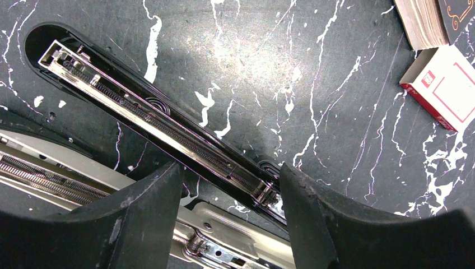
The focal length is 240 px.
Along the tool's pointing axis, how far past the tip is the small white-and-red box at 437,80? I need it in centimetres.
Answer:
5.8
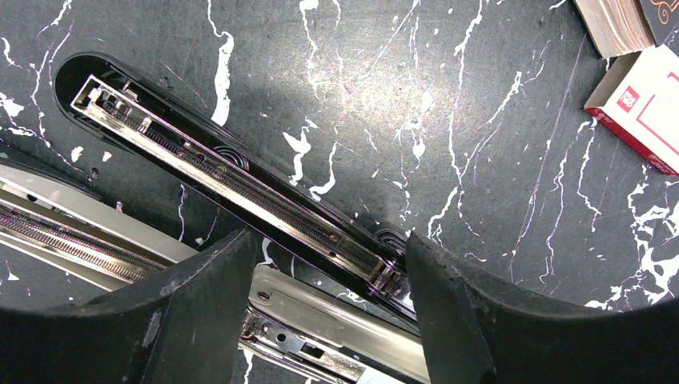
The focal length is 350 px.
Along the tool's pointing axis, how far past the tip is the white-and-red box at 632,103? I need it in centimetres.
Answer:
5.6
